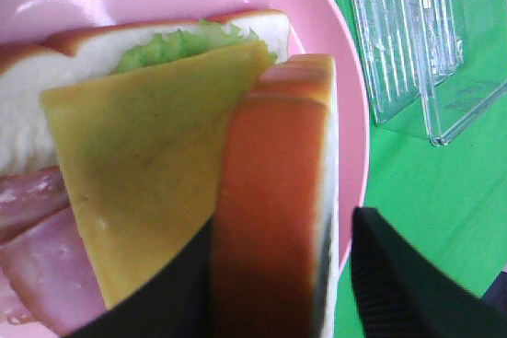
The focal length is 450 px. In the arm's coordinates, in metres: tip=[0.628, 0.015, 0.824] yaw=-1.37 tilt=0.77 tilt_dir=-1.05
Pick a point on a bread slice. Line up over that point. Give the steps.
Bread slice: at (274, 220)
Going straight down, the gripper lands at: (181, 192)
Offset right in the picture ≈ -0.033 m (measured in the arm's xy plane; from this camera angle, the point appears right of the landing spot)
Offset up in the picture ≈ 0.022 m (measured in the arm's xy plane; from this camera angle, the point appears below the landing spot)
Picture right, in the arm's axes = (cos(yaw), sin(yaw)) = (cos(-1.37), sin(-1.37)) = (0.199, -0.980)
Picture up, in the arm's axes = (-sin(yaw), cos(yaw)) = (0.980, 0.199)
Move = offset right · picture right + offset up · picture up = -0.033 · (0.199, -0.980) + 0.022 · (0.980, 0.199) = (0.015, 0.037) m
Goal = tip + move = (0.628, 0.015) + (0.015, 0.037) = (0.643, 0.052) m
Length of the move = √(0.015² + 0.037²) = 0.040 m
Lined up already (within 0.02 m)? 0.040 ≥ 0.02, so no
